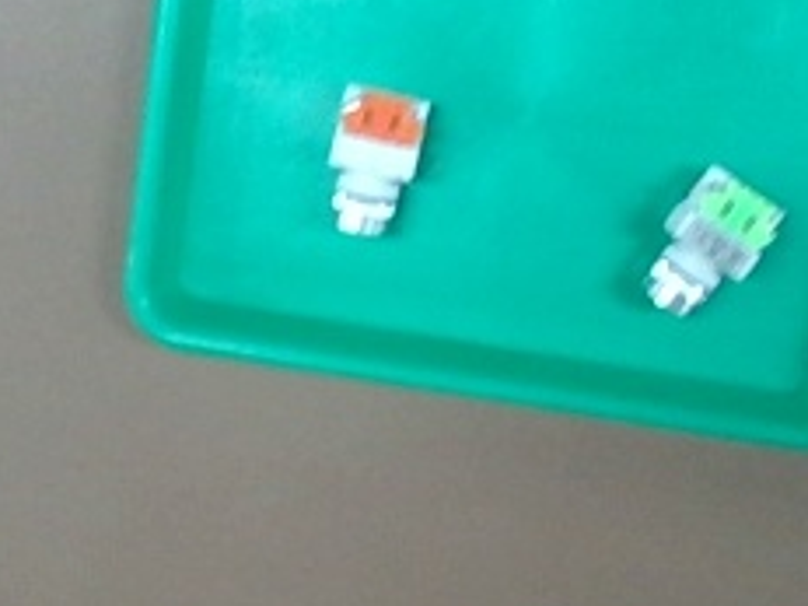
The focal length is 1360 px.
- Which of the orange block located at (379,159) or the light-green block located at (729,218) would come nearer the other if slid rightward in the camera's view?
a) the light-green block b) the orange block
- b) the orange block
- Suppose a toss meant for the orange block located at (379,159) hit the light-green block located at (729,218) instead. Did it go wide to the right or left of the target, as seen by the camera?
a) right b) left
- a) right
